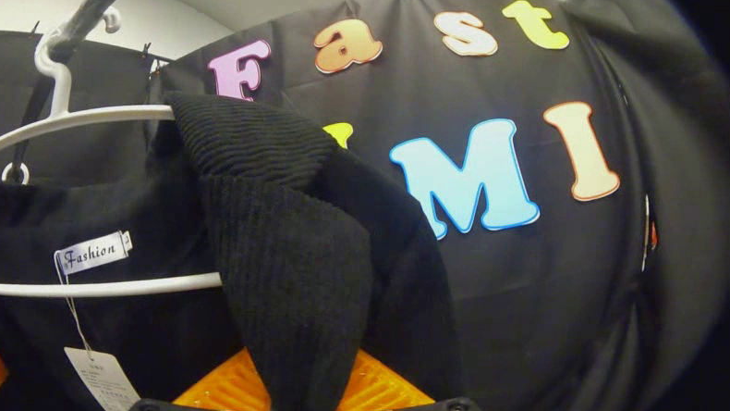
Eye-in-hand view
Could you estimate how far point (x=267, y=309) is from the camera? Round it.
9 cm.

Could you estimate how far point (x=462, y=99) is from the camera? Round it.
74 cm.

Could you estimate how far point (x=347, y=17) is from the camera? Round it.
87 cm.

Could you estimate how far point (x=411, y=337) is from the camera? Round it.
14 cm.

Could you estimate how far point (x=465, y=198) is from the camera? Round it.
72 cm.

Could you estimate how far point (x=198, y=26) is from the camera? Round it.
173 cm.

